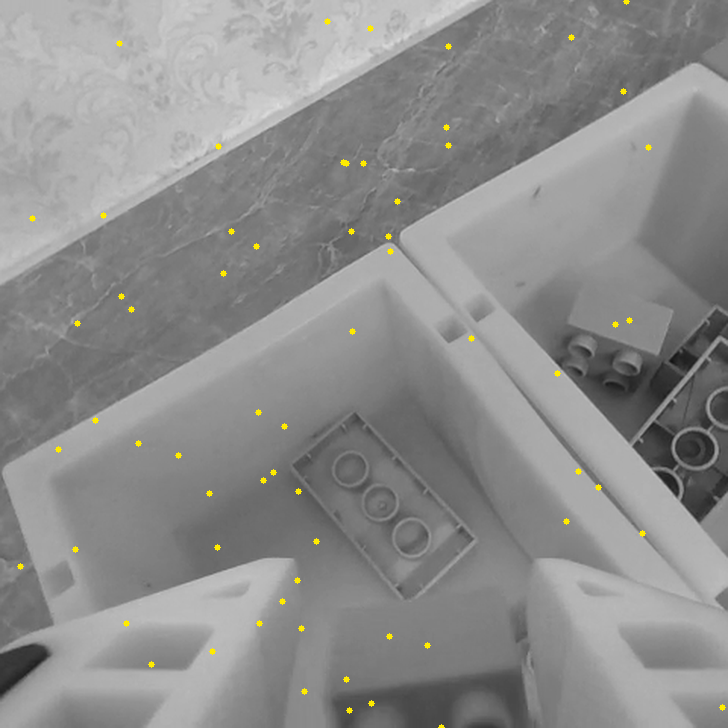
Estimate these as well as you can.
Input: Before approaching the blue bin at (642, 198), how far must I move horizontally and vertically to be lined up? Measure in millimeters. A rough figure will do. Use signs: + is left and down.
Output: (-86, -31)
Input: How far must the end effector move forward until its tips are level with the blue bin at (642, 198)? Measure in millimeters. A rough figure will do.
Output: 162
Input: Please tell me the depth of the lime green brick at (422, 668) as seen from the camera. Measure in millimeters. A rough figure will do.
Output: 90
